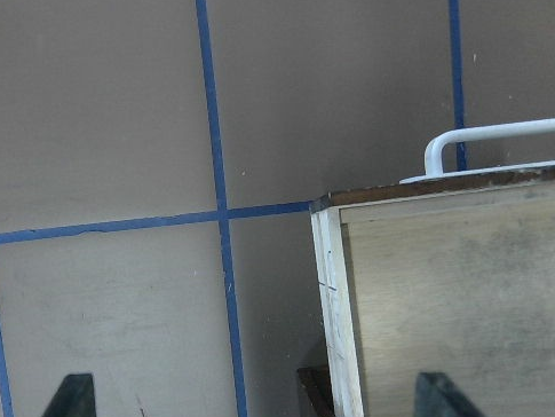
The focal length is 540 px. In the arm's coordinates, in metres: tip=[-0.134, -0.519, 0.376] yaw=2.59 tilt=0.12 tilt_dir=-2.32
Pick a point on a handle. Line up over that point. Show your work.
Handle: pixel (554, 124)
Where the gripper would land: (227, 255)
Gap right in the picture ≈ 0.229 m
Gap up in the picture ≈ 0.103 m
Picture right, in the arm's axes = (cos(yaw), sin(yaw)) = (cos(2.59), sin(2.59)) = (-0.852, 0.524)
Picture up, in the arm's axes = (-sin(yaw), cos(yaw)) = (-0.524, -0.852)
Move = gap right × picture right + gap up × picture up = 0.229 × (-0.852, 0.524) + 0.103 × (-0.524, -0.852) = (-0.249, 0.032) m
New position = tip + move = (-0.134, -0.519) + (-0.249, 0.032) = (-0.383, -0.487) m
Length of the move = √((-0.249)² + 0.032²) = 0.251 m
Lined up to begin with (within 0.02 m)? 0.251 ≥ 0.02, so no
